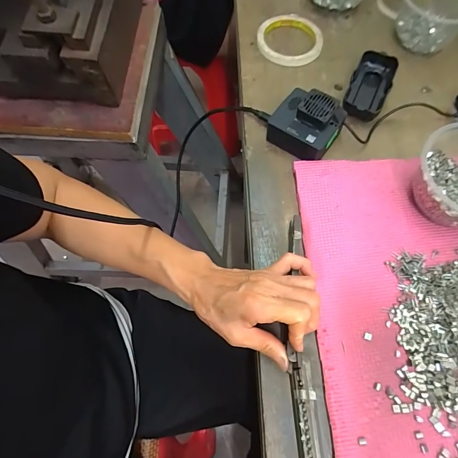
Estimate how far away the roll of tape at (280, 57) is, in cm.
46.3
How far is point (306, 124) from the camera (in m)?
0.366
